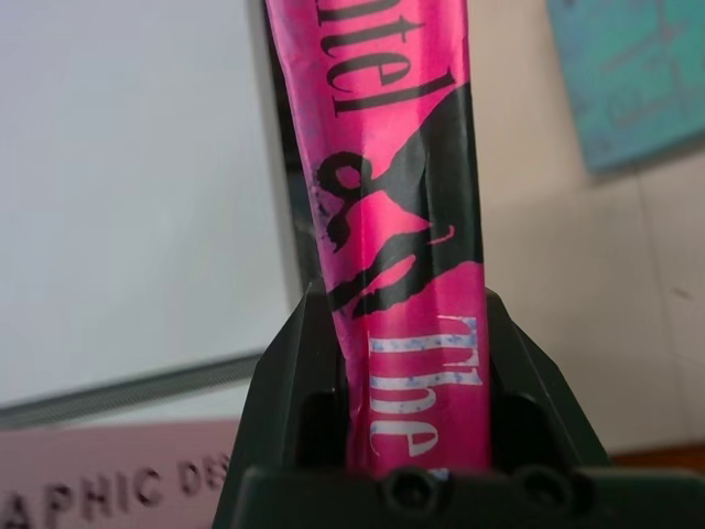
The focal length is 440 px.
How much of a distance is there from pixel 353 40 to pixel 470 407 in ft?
0.178

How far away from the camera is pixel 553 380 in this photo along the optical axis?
2.50 inches

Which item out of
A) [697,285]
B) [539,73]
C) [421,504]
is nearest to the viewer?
[421,504]

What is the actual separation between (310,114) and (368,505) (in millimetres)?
55

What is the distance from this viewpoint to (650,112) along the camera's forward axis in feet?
0.863

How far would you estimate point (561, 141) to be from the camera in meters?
0.360

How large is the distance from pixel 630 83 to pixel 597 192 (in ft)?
0.291

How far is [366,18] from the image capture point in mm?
60

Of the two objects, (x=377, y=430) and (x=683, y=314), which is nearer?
(x=377, y=430)

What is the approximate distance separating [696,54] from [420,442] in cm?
29.3

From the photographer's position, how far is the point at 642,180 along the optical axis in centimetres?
30.4

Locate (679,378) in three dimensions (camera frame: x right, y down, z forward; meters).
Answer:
(0.230, 0.079, 0.300)

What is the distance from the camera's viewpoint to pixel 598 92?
29.2 cm

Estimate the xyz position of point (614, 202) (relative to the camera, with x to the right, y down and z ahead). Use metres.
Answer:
(0.198, -0.049, 0.326)

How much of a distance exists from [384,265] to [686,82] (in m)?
0.283

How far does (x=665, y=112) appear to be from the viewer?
0.255 meters

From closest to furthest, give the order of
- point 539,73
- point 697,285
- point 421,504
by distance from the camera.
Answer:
point 421,504
point 697,285
point 539,73

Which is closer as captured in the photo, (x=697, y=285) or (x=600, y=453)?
(x=600, y=453)

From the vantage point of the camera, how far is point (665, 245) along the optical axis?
0.296 meters

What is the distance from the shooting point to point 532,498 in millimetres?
57

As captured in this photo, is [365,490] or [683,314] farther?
[683,314]

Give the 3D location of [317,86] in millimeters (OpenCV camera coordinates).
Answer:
(-5, -26, 61)
